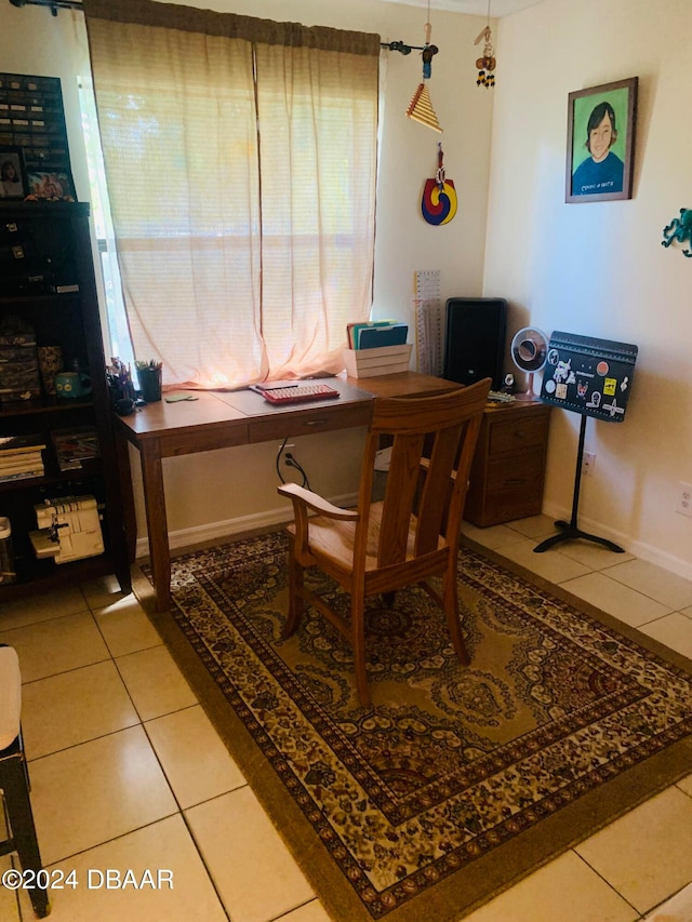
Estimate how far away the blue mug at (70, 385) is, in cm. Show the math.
Edges: (54, 385), (90, 385)
True size ≈ 13.3 cm
Size in pixels = 90 - 54 = 36 px
Focal length ≈ 660 px
Distance from the camera = focal length · true size / size in pixels = 660 · 13.3 / 36 = 243.8 cm
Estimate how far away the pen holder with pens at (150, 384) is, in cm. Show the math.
Edges: (148, 361), (152, 403)
True size ≈ 17.3 cm
Size in pixels = √((152 - 148)² + (403 - 361)²) = 42 px
Distance from the camera = focal length · true size / size in pixels = 660 · 17.3 / 42 = 271.9 cm
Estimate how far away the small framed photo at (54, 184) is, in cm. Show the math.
Edges: (27, 182), (73, 185)
True size ≈ 16.0 cm
Size in pixels = √((73 - 27)² + (185 - 182)²) = 46 px
Distance from the camera = focal length · true size / size in pixels = 660 · 16.0 / 46 = 229.6 cm
